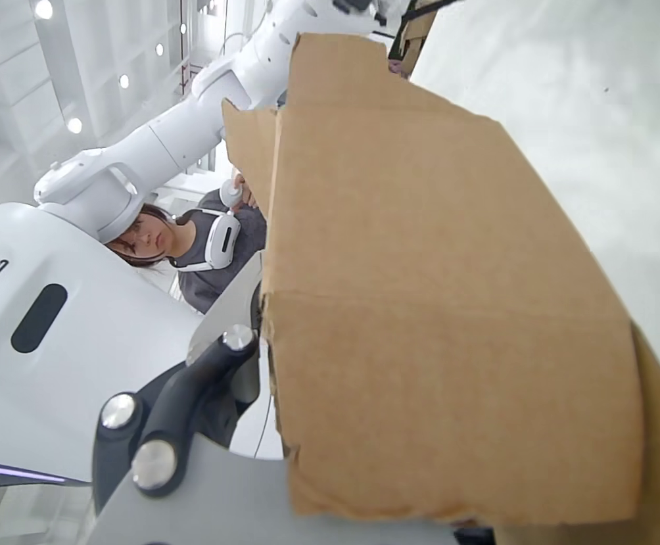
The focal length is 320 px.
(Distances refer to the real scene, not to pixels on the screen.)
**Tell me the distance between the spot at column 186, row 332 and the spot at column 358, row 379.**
approximately 365 mm

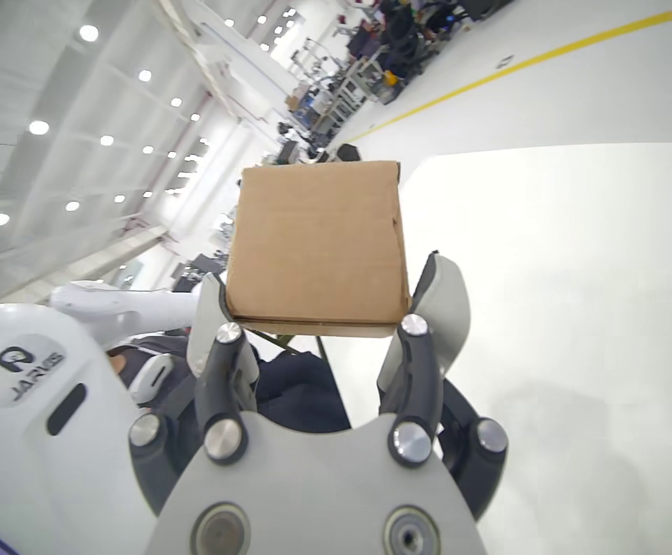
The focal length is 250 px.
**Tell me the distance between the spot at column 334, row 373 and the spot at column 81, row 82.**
approximately 5814 mm

